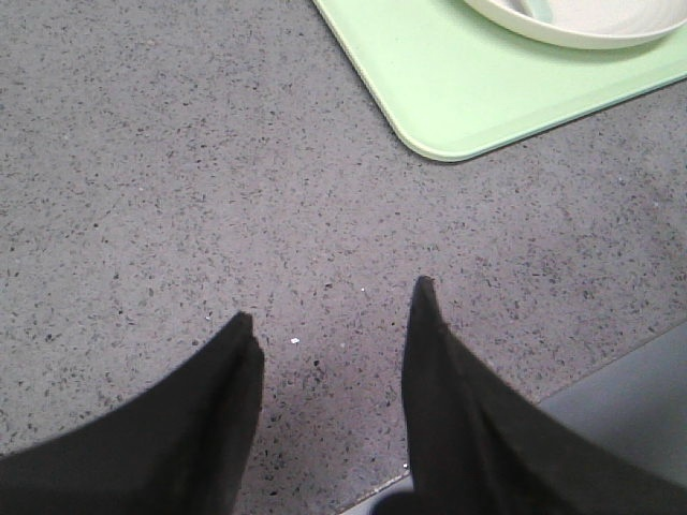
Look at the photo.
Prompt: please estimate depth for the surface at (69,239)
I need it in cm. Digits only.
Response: 27.8

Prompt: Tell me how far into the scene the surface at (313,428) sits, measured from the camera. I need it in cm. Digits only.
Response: 24.7

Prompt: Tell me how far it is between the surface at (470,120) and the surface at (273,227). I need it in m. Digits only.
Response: 0.148

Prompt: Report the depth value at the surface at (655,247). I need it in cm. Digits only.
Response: 31.4

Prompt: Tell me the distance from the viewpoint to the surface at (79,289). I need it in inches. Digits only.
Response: 10.5

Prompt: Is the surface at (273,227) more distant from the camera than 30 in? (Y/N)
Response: N.

